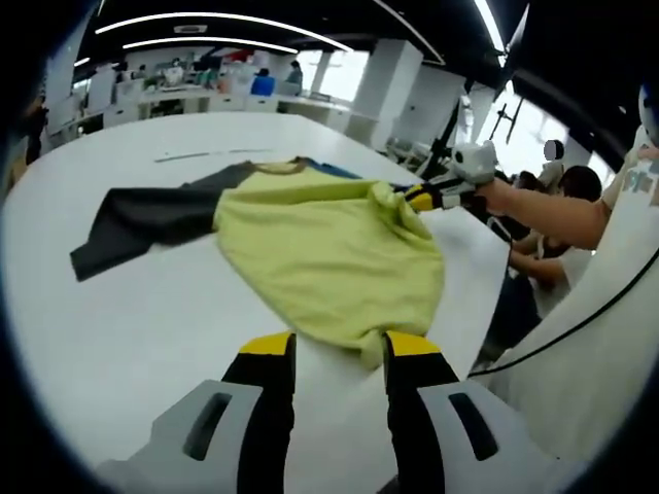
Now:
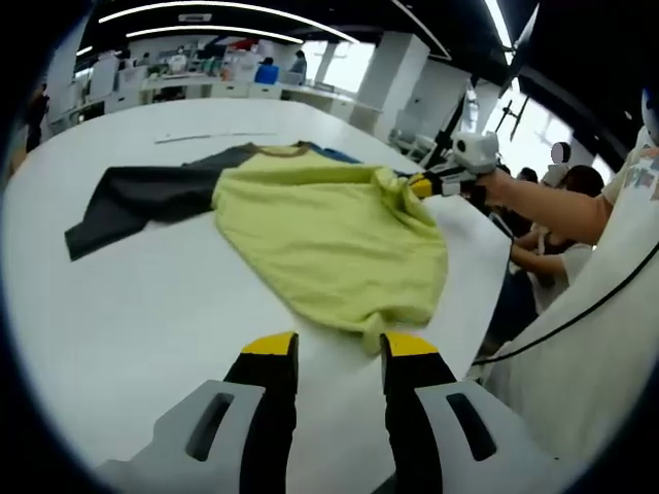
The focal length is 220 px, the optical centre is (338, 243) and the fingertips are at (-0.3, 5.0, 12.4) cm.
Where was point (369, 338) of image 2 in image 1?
[367, 354]
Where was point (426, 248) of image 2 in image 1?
[423, 262]
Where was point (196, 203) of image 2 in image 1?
[198, 225]
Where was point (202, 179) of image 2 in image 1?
[203, 201]
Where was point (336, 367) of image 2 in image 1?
[336, 383]
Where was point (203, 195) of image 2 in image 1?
[204, 216]
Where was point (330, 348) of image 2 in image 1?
[330, 365]
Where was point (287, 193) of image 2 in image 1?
[287, 213]
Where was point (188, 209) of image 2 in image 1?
[191, 231]
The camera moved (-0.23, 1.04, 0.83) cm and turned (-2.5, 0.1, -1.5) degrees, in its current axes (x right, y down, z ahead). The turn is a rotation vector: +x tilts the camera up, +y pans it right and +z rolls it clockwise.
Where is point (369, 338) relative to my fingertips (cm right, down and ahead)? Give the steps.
Same point in image 1: (367, 354)
Lens distortion: small
Without the rotation = (367, 354) rotated by (2.5, -0.1, 1.5) degrees = (363, 343)
Disparity in x = 363 - 369 = -6 px, too small to triangulate
Depth by eye ~ 15.3 cm
Right of the camera ~ 2.3 cm
Down from the camera ~ 7.2 cm
Offset = (right, down, depth) - fingertips = (2.3, 7.2, 15.3) - (-0.3, 5.0, 12.4) = (2.6, 2.2, 2.9) cm
Between the fingers? no
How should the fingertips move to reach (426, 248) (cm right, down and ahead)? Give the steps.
Same point in image 1: (423, 262)
Lens distortion: small
Without the rotation = (423, 262) rotated by (2.5, -0.1, 1.5) degrees = (422, 255)
Disparity in y = 255 - 248 = 7 px, too small to triangulate
Depth by eye ~ 27.2 cm
Right of the camera ~ 11.6 cm
Down from the camera ~ 0.7 cm
Offset = (right, down, depth) - fingertips = (11.6, 0.7, 27.2) - (-0.3, 5.0, 12.4) = (11.9, -4.3, 14.8) cm
Between the fingers? no
